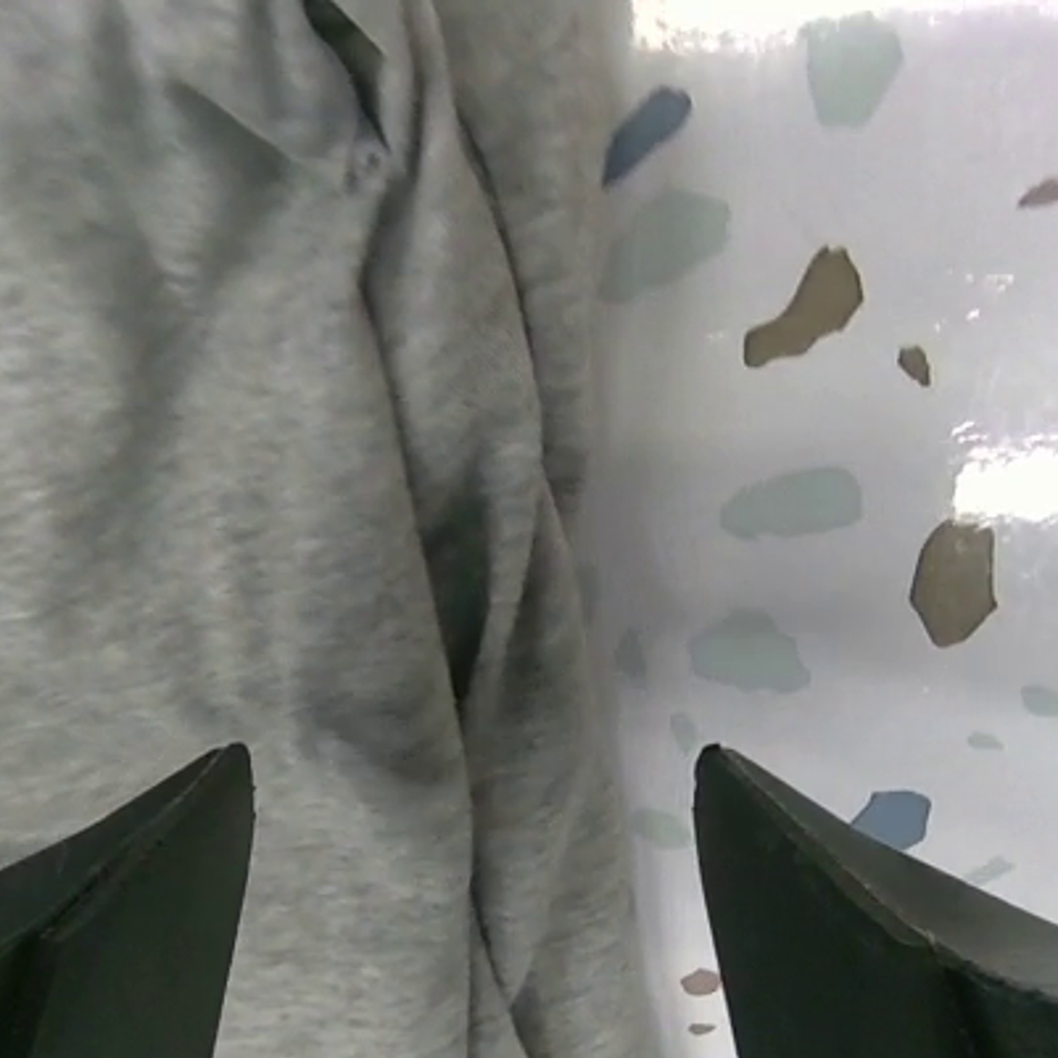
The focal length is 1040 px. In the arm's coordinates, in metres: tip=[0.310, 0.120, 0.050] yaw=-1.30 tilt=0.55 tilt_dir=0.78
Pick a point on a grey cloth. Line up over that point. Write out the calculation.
Grey cloth: at (104, 362)
Where the gripper would land: (492, 737)
Error right in the image ≈ -0.051 m
Error up in the image ≈ 0.057 m
Image right, in the arm's axes = (cos(yaw), sin(yaw)) = (cos(-1.30), sin(-1.30)) = (0.267, -0.964)
Image up, in the arm's axes = (-sin(yaw), cos(yaw)) = (0.964, 0.267)
Move = error right · image right + error up · image up = -0.051 · (0.267, -0.964) + 0.057 · (0.964, 0.267) = (0.041, 0.064) m
Goal = tip + move = (0.310, 0.120) + (0.041, 0.064) = (0.351, 0.184) m
Distance to move = √(0.041² + 0.064²) = 0.076 m
Lined up before the move (within 0.02 m)? 0.076 ≥ 0.02, so no
